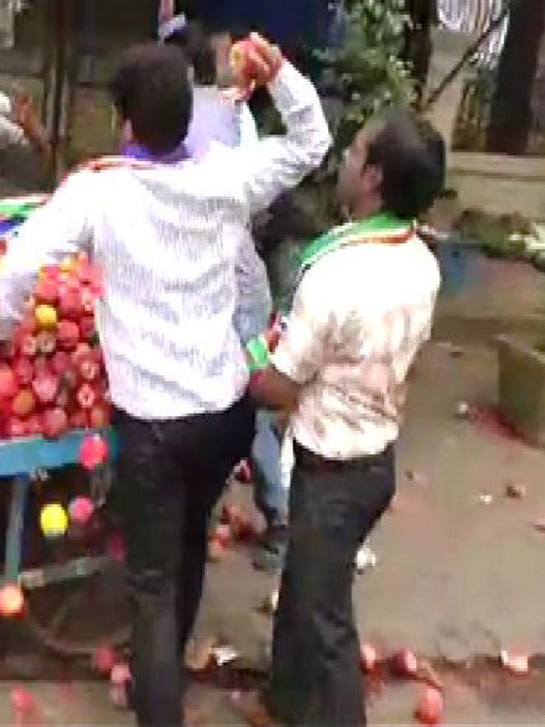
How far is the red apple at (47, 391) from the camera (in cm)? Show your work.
Edges: (45, 374), (45, 407)
Actual size ≈ 9.4 cm
Size in pixels = 407 - 374 = 33 px
Focal length ≈ 1310 px
Distance = focal length · actual size / size in pixels = 1310 · 9.4 / 33 = 373.2 cm
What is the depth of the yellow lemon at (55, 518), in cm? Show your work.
Edges: (53, 502), (53, 538)
Actual size ≈ 10.0 cm
Size in pixels = 538 - 502 = 36 px
Distance = focal length · actual size / size in pixels = 1310 · 10.0 / 36 = 363.9 cm
